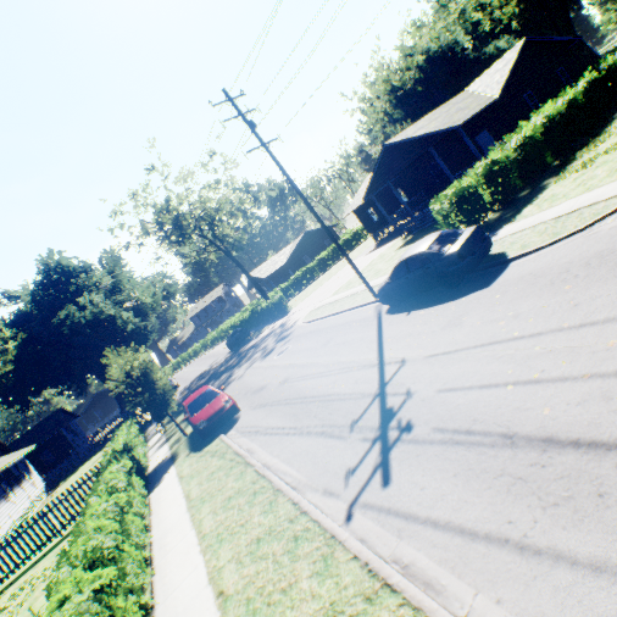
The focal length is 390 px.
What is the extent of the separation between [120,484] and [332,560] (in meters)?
8.53

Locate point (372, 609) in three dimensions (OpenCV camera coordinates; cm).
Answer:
(72, 340, 477)

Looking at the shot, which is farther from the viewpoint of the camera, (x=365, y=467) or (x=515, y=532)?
(x=365, y=467)

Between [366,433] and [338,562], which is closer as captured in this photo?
[338,562]

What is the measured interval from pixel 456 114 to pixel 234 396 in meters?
22.5

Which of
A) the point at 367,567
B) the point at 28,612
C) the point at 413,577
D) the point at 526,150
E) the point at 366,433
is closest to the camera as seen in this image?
the point at 413,577

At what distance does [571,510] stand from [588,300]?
4427mm

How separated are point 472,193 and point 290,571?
16172 millimetres

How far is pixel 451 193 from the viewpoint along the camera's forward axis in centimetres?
1665

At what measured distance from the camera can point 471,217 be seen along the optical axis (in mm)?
16857

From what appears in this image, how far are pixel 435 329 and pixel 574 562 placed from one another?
7.24m

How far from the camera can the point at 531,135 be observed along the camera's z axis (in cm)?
1875

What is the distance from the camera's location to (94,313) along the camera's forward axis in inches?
2117

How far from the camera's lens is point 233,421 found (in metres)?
16.6

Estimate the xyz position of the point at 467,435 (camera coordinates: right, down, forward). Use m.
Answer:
(2.49, 1.97, 6.39)

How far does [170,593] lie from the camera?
7.97m

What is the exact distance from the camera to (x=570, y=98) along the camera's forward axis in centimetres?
2104

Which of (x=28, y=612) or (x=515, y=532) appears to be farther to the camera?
(x=28, y=612)

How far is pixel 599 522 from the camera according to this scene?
161 inches

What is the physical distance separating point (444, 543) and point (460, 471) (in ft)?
3.62

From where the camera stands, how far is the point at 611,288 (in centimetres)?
719

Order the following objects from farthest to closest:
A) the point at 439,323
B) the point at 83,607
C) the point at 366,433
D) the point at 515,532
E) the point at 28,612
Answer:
the point at 28,612, the point at 439,323, the point at 366,433, the point at 83,607, the point at 515,532

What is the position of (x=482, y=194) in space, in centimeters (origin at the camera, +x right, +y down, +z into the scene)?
(780, -519, 1746)
